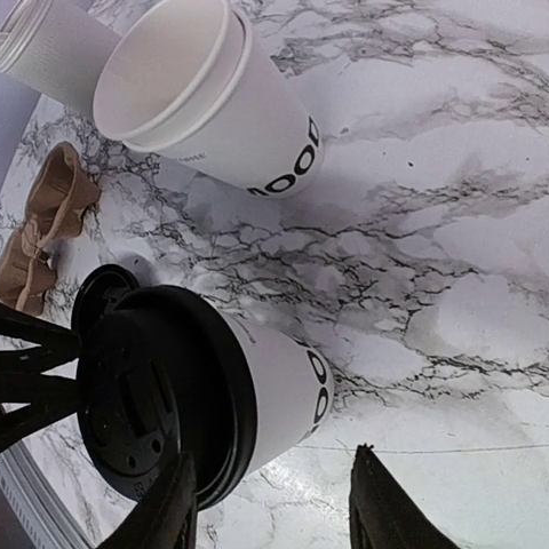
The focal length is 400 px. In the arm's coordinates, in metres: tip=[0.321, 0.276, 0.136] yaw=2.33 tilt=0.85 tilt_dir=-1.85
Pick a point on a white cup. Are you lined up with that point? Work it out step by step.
White cup: pixel (248, 134)
Going straight down, the gripper lands at: (387, 415)
Gap right in the picture ≈ -0.036 m
Gap up in the picture ≈ 0.136 m
Picture right, in the arm's axes = (cos(yaw), sin(yaw)) = (cos(2.33), sin(2.33)) = (-0.688, 0.725)
Picture up, in the arm's axes = (-sin(yaw), cos(yaw)) = (-0.725, -0.688)
Move = gap right × picture right + gap up × picture up = -0.036 × (-0.688, 0.725) + 0.136 × (-0.725, -0.688) = (-0.074, -0.120) m
New position = tip + move = (0.321, 0.276) + (-0.074, -0.120) = (0.247, 0.156) m
Length of the move = √((-0.074)² + (-0.120)²) = 0.141 m
Lined up (within 0.02 m)? 0.141 ≥ 0.02, so no
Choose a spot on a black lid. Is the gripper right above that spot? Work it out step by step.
Black lid: pixel (109, 283)
Going straight down, the gripper lands at: (387, 415)
Gap right in the picture ≈ -0.226 m
Gap up in the picture ≈ 0.100 m
Picture right, in the arm's axes = (cos(yaw), sin(yaw)) = (cos(2.33), sin(2.33)) = (-0.688, 0.725)
Picture up, in the arm's axes = (-sin(yaw), cos(yaw)) = (-0.725, -0.688)
Move = gap right × picture right + gap up × picture up = -0.226 × (-0.688, 0.725) + 0.100 × (-0.725, -0.688) = (0.083, -0.233) m
New position = tip + move = (0.321, 0.276) + (0.083, -0.233) = (0.404, 0.043) m
Length of the move = √(0.083² + (-0.233)²) = 0.247 m
Lined up (within 0.02 m)? 0.247 ≥ 0.02, so no
